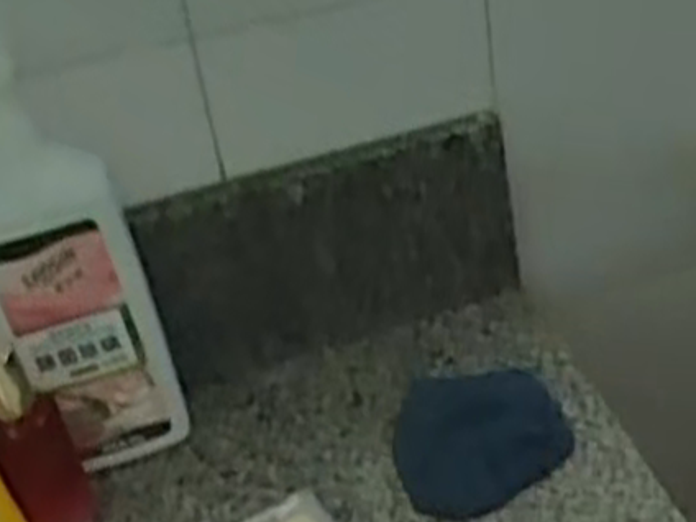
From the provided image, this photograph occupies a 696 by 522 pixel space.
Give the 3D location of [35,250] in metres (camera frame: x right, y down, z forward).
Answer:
(-0.183, -0.006, 0.754)

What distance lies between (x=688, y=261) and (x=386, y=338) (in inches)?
12.14

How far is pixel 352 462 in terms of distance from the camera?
822 millimetres

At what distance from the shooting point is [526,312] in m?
0.912

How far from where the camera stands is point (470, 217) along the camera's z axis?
881 millimetres

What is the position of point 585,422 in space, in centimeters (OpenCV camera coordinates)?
(15.7, 10.7, 80.9)

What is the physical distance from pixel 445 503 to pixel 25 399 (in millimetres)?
259

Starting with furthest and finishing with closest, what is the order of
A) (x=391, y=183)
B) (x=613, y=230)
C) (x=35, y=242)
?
1. (x=613, y=230)
2. (x=391, y=183)
3. (x=35, y=242)

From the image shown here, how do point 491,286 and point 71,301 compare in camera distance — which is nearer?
point 71,301

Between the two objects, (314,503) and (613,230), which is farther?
(613,230)

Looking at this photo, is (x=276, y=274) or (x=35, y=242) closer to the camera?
(x=35, y=242)

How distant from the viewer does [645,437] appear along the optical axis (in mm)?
1177

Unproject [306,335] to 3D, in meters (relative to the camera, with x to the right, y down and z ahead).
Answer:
(-0.029, 0.054, 0.904)

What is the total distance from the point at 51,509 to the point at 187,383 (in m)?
0.129

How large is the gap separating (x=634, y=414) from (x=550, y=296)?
0.476 feet

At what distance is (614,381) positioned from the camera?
1153 millimetres

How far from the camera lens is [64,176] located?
756 millimetres

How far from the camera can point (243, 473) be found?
2.735ft

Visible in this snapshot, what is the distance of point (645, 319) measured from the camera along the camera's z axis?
1.104 metres

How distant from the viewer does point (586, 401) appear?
2.727 ft

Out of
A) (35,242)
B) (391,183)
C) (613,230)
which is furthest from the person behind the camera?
(613,230)

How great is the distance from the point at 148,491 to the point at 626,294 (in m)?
0.475
